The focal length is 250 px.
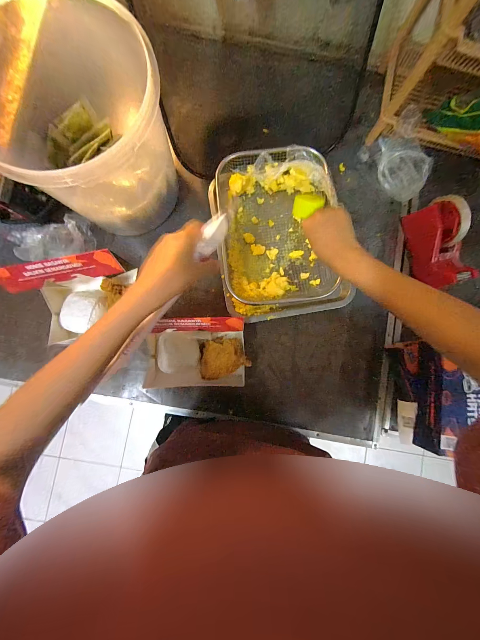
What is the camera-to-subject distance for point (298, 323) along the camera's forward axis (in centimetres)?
50.3

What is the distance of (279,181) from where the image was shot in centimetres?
50.7

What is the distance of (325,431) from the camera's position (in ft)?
1.62

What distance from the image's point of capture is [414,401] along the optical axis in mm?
448

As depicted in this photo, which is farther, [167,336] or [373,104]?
[373,104]

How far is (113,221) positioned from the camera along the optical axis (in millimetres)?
470

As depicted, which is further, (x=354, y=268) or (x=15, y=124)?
(x=15, y=124)

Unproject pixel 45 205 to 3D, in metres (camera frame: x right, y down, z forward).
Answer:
(-0.359, -0.212, 0.464)

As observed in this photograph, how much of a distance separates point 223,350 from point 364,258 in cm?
26.3

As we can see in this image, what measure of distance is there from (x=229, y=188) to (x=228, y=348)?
32.1 centimetres

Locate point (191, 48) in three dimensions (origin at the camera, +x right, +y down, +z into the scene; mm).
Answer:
(-106, -590, 545)

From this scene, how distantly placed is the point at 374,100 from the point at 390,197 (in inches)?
8.81

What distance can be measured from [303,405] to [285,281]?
0.25 metres

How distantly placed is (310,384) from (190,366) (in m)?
0.24

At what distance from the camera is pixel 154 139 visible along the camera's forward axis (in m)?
0.41

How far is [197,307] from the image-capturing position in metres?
0.52

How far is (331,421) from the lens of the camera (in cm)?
49.6

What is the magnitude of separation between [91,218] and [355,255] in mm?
443

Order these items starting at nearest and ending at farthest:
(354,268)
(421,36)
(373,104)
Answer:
(354,268)
(421,36)
(373,104)

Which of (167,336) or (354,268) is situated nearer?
(354,268)

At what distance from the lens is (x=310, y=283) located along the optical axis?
501mm

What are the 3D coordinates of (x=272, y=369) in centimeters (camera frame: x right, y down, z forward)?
(6.6, 10.0, 50.4)

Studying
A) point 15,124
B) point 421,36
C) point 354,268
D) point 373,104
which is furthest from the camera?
point 373,104
